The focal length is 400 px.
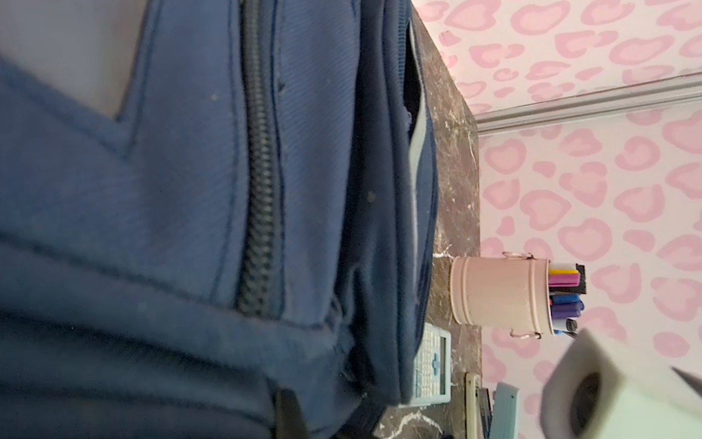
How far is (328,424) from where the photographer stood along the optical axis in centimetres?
13.2

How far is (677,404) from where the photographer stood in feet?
0.38

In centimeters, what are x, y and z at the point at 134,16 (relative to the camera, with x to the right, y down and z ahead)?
(-3.5, -3.1, 5.8)

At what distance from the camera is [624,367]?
0.399 feet

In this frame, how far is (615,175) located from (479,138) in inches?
9.10

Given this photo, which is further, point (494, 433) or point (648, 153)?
point (648, 153)

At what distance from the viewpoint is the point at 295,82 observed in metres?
0.09

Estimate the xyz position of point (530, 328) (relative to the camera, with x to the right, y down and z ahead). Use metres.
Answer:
(0.221, 0.129, 0.604)

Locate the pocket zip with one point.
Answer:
(261, 125)

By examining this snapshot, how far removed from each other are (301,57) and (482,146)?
881 mm

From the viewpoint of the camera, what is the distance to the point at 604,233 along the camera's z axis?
31.89 inches

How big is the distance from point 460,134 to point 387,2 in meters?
0.63

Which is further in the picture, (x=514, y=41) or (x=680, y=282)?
(x=680, y=282)

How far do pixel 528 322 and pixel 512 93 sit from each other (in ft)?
1.40

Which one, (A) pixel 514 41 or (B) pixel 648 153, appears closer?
(A) pixel 514 41

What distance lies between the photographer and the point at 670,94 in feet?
2.59

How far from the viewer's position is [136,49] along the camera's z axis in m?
0.06

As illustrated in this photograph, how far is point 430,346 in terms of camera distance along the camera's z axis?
495mm
